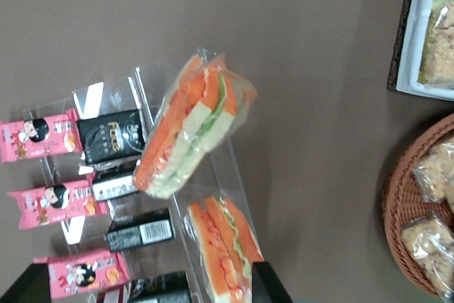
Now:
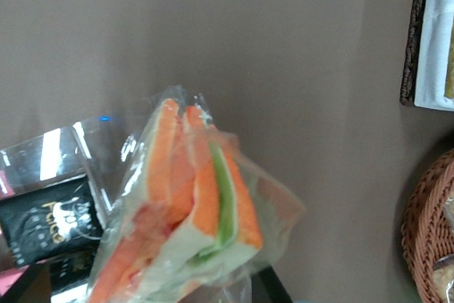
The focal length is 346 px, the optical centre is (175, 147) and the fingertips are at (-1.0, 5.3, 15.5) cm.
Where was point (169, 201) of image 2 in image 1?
[189, 89]
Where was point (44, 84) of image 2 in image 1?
[109, 51]
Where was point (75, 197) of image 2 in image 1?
[129, 121]
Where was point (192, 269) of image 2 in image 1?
[200, 138]
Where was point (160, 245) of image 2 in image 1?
[183, 120]
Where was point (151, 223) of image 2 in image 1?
[180, 107]
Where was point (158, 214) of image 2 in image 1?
[183, 98]
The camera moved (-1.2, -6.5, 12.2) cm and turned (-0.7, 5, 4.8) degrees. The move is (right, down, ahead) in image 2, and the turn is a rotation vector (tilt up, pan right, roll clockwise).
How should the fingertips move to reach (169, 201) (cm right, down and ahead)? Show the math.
Match in image 1: (189, 89)
Lens distortion: small
With the camera's turn undone = (189, 89) rotated by (0.7, -5, -4.8) degrees = (154, 85)
Shift in y = 85 - 201 = -116 px
Pixels from centre = 85 - 147 = -62 px
Depth = (focal length * move down - pixels from centre * move ahead) / shift = (346 * (-6.5) - (-62) * 12.2) / (-116) = (-2249 - (-756.4)) / (-116) = -1492.6 / (-116) = 12.9 cm
Right of the camera = (x - centre x) * depth / focal length = (169 - 175) * 12.9 / 346 = -0.2 cm
Down from the camera = (y - centre y) * depth / focal length = (201 - 147) * 12.9 / 346 = 2.0 cm
Offset = (right, down, depth) - fingertips = (-0.2, 2.0, 12.9) - (-1.0, 5.3, 15.5) = (0.8, -3.3, -2.6) cm
Would closing now pinch that exact spot? no
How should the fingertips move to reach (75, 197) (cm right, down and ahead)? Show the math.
Match in image 1: (129, 121)
Lens distortion: small
With the camera's turn undone = (129, 121) rotated by (0.7, -5, -4.8) degrees = (96, 122)
Shift in y = 122 - 197 = -75 px
Pixels from centre = 122 - 147 = -25 px
Depth = (focal length * move down - pixels from centre * move ahead) / shift = (346 * (-6.5) - (-25) * 12.2) / (-75) = (-2249 - (-305)) / (-75) = -1944 / (-75) = 25.9 cm
Right of the camera = (x - centre x) * depth / focal length = (75 - 175) * 25.9 / 346 = -7.5 cm
Down from the camera = (y - centre y) * depth / focal length = (197 - 147) * 25.9 / 346 = 3.7 cm
Offset = (right, down, depth) - fingertips = (-7.5, 3.7, 25.9) - (-1.0, 5.3, 15.5) = (-6.5, -1.6, 10.4) cm
Would closing now pinch that exact spot? no
